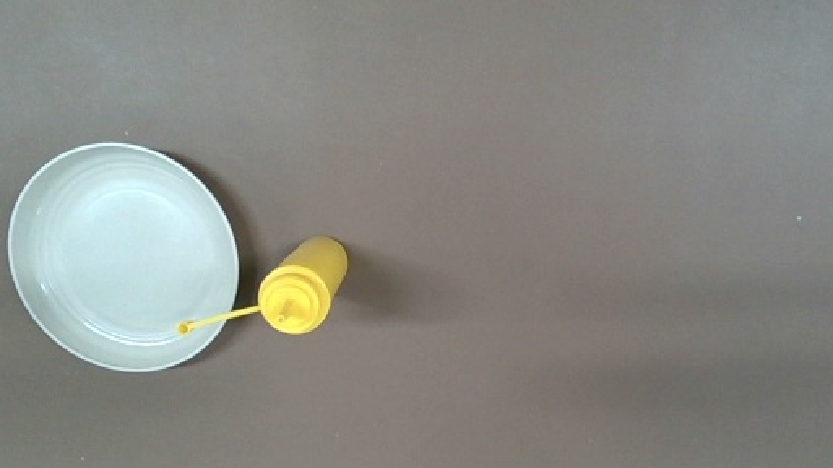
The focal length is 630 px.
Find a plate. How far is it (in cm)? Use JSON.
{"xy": [122, 246], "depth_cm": 54.9}
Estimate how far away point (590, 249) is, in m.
0.546
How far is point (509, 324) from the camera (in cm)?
56.2
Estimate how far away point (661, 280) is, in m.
0.552
